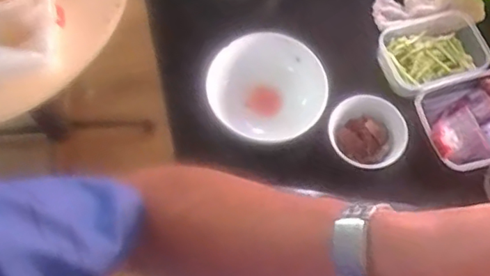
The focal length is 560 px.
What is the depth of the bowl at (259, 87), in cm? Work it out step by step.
Edges: (204, 87), (329, 87)
Physical span ≈ 18.2 cm
Apparent span = 329 − 204 = 125 px
Distance from the camera = focal length × physical span / apparent span = 560 × 18.2 / 125 = 81.5 cm
